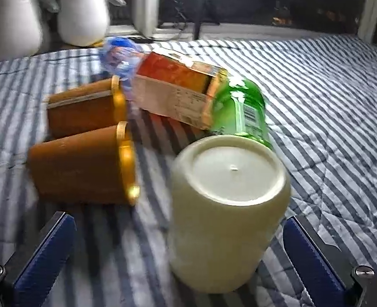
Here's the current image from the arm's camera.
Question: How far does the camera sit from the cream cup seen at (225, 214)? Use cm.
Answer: Its depth is about 13.2 centimetres.

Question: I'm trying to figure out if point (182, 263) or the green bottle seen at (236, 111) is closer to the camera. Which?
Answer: Point (182, 263) is closer to the camera.

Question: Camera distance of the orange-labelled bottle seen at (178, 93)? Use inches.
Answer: Its depth is about 11.8 inches.

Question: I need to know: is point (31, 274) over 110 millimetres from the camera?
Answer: No

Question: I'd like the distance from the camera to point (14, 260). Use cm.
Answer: Its depth is about 7.1 centimetres.

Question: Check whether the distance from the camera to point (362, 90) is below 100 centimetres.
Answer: Yes

